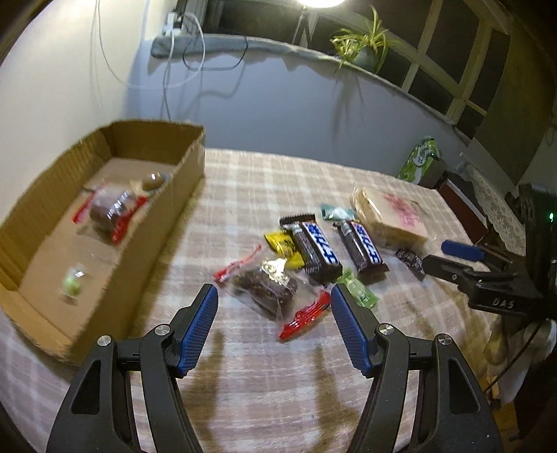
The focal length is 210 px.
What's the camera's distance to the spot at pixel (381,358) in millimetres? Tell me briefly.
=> Close to 63 mm.
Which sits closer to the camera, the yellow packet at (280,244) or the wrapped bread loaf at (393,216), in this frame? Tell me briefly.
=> Pretty sure it's the yellow packet.
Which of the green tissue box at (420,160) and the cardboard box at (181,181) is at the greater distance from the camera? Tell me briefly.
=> The green tissue box is more distant.
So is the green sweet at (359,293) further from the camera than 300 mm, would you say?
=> no
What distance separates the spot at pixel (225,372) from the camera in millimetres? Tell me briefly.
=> It's 124 mm away.
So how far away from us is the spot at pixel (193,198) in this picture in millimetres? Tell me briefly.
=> Its depth is about 229 mm.
